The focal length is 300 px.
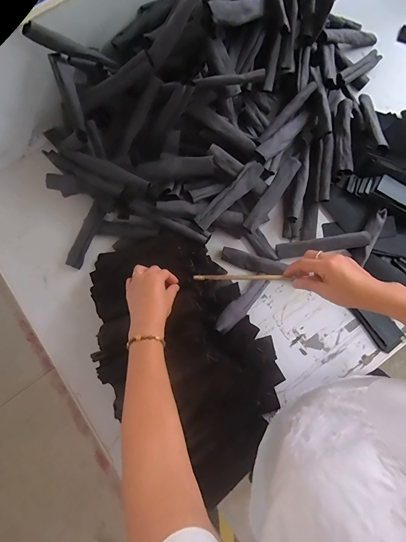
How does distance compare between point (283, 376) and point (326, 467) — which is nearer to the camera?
point (326, 467)

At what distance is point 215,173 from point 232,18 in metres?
0.26

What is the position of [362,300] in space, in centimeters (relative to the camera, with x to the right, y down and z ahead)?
(23.4, 4.2, 43.7)

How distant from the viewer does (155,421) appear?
1.141ft

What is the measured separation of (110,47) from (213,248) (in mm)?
470

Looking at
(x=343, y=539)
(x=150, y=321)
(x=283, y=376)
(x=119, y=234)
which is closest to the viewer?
(x=343, y=539)

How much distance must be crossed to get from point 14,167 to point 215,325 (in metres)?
0.63

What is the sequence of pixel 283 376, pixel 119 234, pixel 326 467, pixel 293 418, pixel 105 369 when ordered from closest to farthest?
pixel 326 467 → pixel 293 418 → pixel 105 369 → pixel 283 376 → pixel 119 234

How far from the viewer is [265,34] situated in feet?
1.99

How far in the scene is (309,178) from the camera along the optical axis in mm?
679

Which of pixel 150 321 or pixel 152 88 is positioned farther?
pixel 152 88

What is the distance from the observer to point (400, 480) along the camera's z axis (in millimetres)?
215

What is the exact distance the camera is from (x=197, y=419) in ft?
1.66

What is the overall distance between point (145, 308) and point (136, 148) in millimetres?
340

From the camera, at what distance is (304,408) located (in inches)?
16.55

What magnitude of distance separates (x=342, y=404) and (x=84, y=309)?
537 mm

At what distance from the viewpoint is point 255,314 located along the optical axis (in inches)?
25.73

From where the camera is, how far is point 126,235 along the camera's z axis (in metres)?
0.67

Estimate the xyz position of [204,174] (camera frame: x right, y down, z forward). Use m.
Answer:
(0.002, -0.207, 0.646)

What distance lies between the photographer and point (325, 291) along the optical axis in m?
0.47

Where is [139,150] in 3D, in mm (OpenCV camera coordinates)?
(-132, -248, 619)

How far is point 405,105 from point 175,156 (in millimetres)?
653

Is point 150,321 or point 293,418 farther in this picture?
point 150,321
